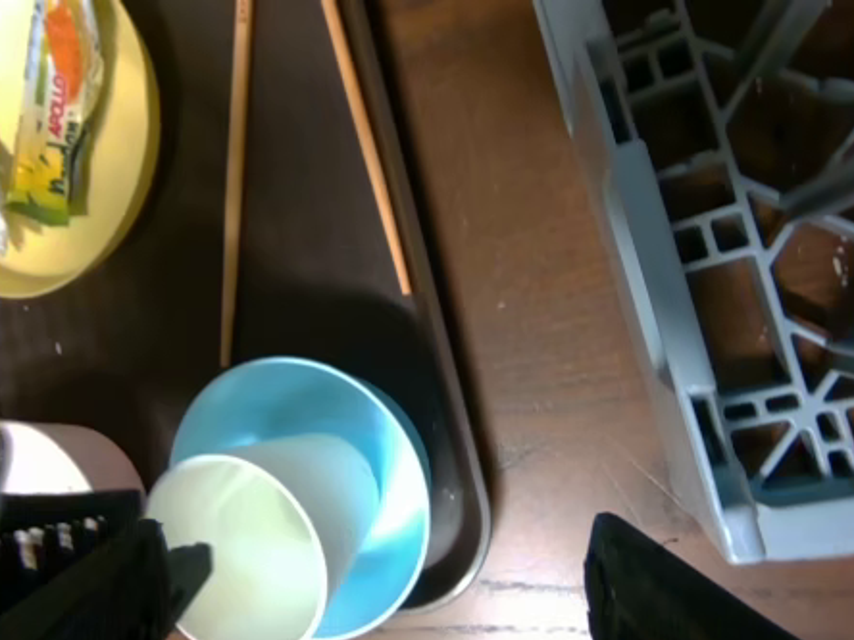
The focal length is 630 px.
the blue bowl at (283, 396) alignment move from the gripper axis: 4 centimetres left / 7 centimetres down.
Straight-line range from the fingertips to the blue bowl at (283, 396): 19 centimetres.
